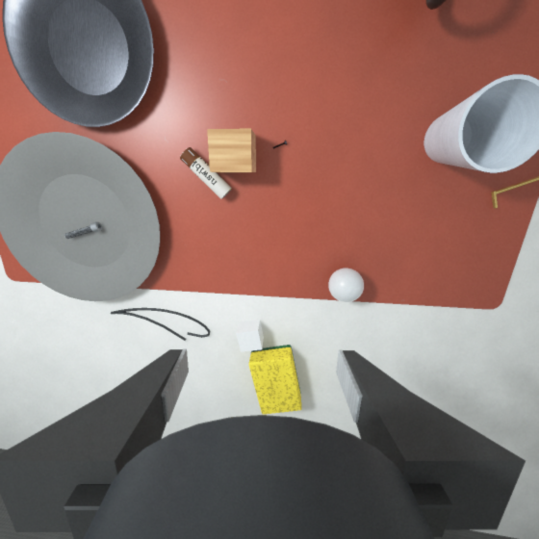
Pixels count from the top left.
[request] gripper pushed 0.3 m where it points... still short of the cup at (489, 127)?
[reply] No
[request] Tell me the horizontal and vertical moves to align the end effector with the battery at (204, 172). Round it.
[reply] Left: 0.07 m / up: 0.09 m
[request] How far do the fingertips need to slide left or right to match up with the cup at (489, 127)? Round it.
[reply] Right: 0.23 m
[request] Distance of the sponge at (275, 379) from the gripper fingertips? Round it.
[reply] 0.28 m
